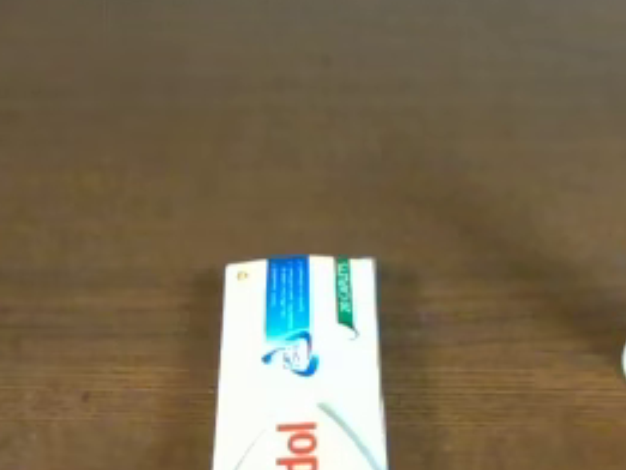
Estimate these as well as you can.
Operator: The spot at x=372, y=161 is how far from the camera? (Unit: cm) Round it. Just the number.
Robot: 35
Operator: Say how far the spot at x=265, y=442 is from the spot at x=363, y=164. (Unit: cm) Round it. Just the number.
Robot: 16
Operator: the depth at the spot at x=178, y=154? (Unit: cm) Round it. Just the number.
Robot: 36
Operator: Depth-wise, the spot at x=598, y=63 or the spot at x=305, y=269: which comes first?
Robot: spot at x=305, y=269
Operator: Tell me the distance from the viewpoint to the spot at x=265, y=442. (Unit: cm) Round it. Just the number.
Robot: 22
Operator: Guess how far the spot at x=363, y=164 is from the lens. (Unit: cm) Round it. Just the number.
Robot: 35
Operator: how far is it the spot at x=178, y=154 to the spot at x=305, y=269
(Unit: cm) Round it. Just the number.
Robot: 12
